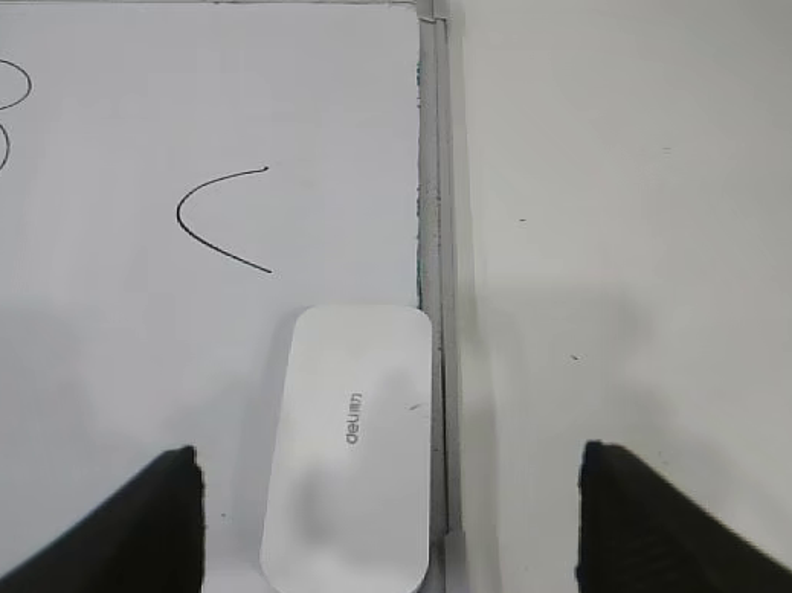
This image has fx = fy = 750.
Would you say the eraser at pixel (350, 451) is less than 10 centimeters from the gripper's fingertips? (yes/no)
no
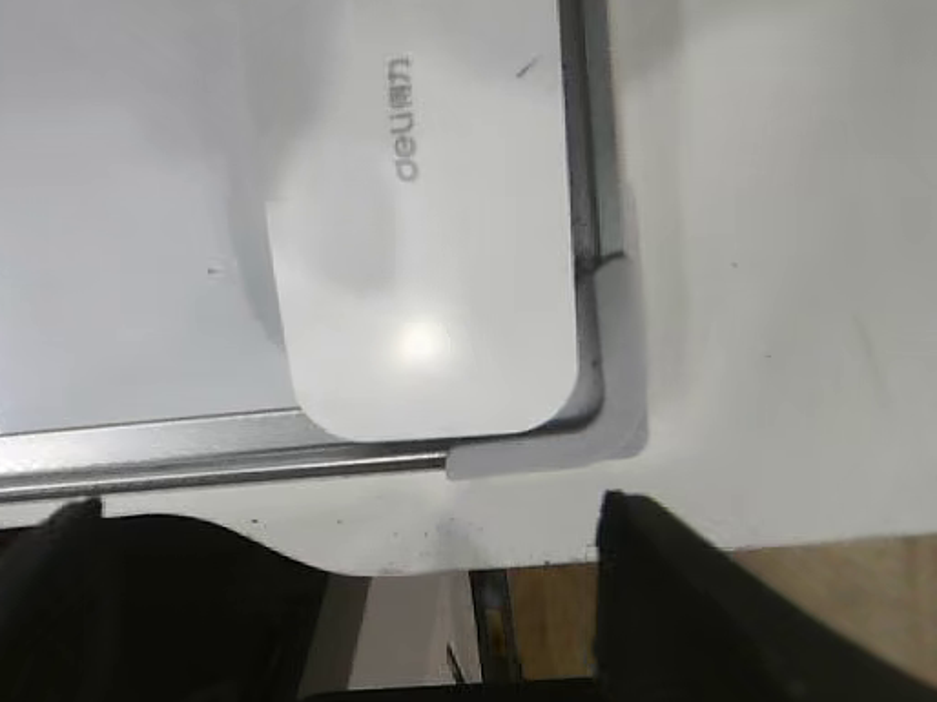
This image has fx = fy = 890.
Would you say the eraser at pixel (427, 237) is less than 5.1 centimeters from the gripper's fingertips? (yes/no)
no
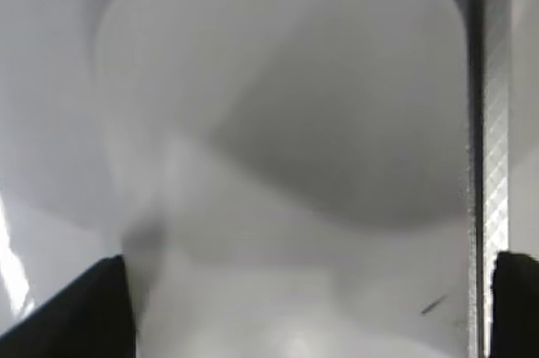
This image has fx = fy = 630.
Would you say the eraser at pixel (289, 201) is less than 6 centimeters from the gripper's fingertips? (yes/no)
yes
